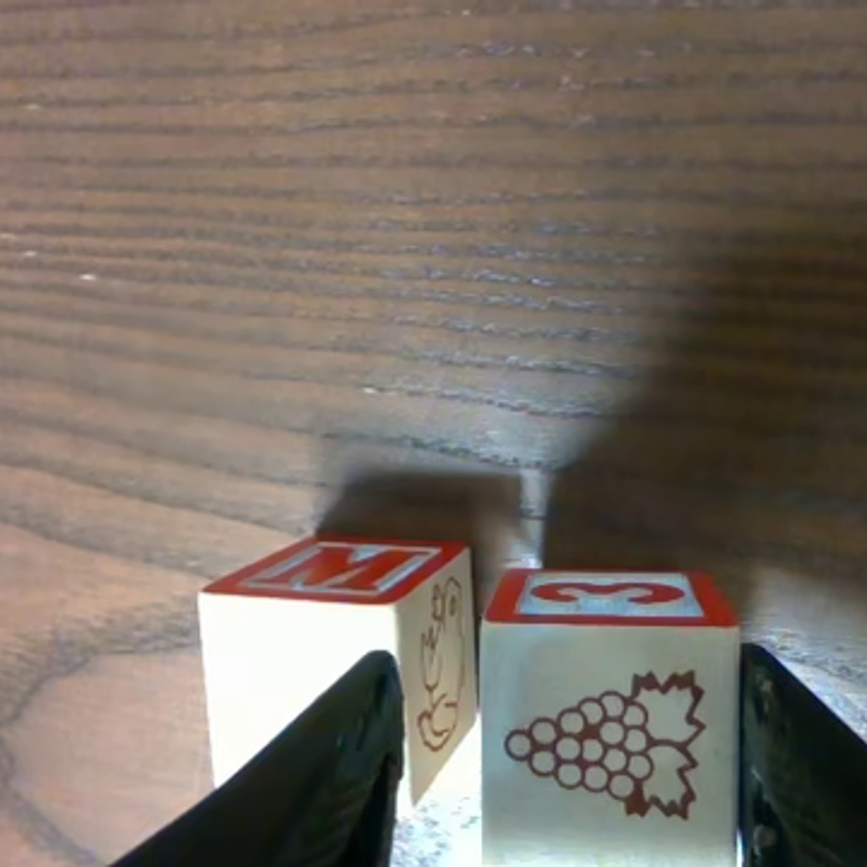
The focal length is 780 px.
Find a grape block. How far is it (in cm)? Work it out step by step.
Pixel: (596, 721)
Endpoints: (483, 717), (739, 720)
Span in pixels = sqrt((739 - 483)^2 + (720 - 717)^2) = 256 px
Actual span ≈ 2.8 cm
Depth = focal length * actual span / span in pixels = 780 * 2.8 / 256 = 8.5 cm
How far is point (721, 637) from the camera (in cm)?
8.7
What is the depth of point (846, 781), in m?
0.063
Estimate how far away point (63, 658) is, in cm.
15.4
